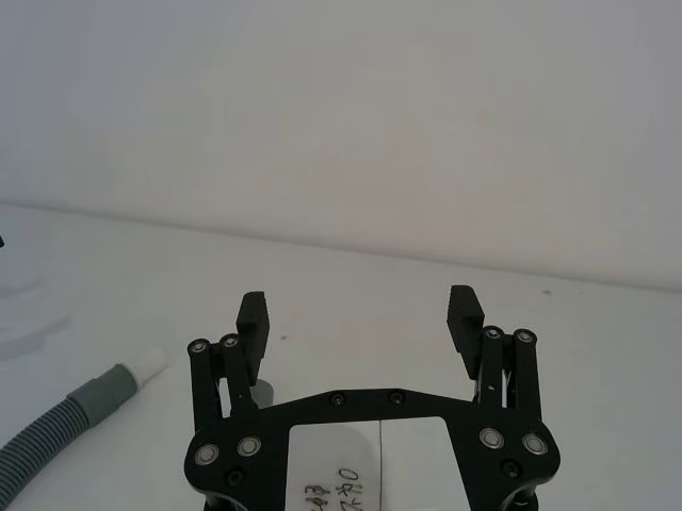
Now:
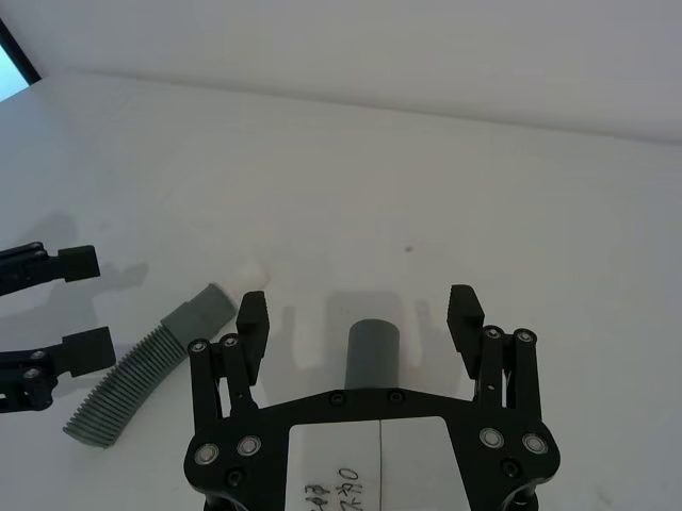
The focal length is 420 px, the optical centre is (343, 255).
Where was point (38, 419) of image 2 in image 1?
out of view
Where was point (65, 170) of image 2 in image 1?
out of view
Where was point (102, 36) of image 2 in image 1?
[19, 168]
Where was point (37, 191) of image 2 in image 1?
out of view
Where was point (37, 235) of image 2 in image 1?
out of view
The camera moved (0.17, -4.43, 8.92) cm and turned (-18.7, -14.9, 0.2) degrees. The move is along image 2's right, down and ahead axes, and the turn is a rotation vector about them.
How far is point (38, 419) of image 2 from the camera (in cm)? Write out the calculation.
Same point in image 1: out of view, so can't triangulate
Depth ≈ 24.2 cm
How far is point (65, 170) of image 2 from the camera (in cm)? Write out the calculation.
Same point in image 1: out of view, so can't triangulate
Depth ≈ 40.9 cm
